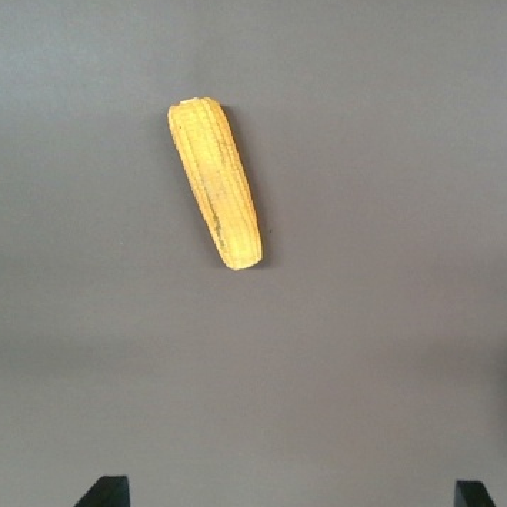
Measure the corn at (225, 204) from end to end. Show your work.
True span: about 15.4 cm
Endpoints: (190, 98), (246, 268)
Span in the image = sqrt((246 - 190)^2 + (268 - 98)^2) = 179 px
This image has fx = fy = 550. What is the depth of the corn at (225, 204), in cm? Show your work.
Depth = focal length * true span / span in the image = 550 * 15.4 / 179 = 47.3 cm
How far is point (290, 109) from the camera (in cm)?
50.5
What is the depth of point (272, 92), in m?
0.50
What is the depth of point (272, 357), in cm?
57.1
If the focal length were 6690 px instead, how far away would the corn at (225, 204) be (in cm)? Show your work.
Depth = focal length * true span / span in the image = 6690 * 15.4 / 179 = 575.6 cm
